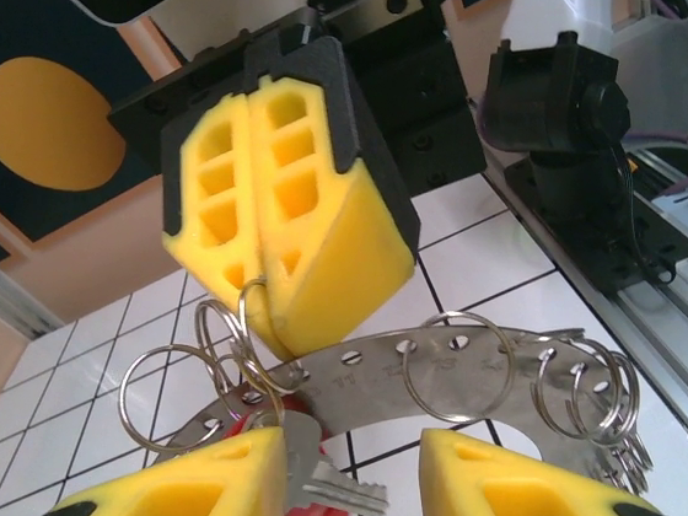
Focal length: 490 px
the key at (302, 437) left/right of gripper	Left.
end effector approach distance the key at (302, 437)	0.008 metres.
